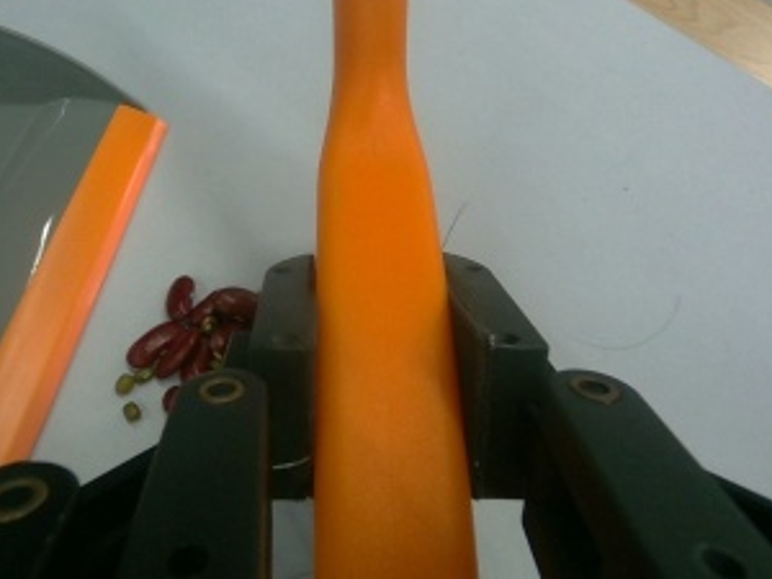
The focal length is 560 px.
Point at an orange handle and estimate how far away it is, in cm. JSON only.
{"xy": [389, 477], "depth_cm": 7.4}
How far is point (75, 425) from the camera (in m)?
0.142
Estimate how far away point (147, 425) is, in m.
0.144
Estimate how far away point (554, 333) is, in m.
0.168
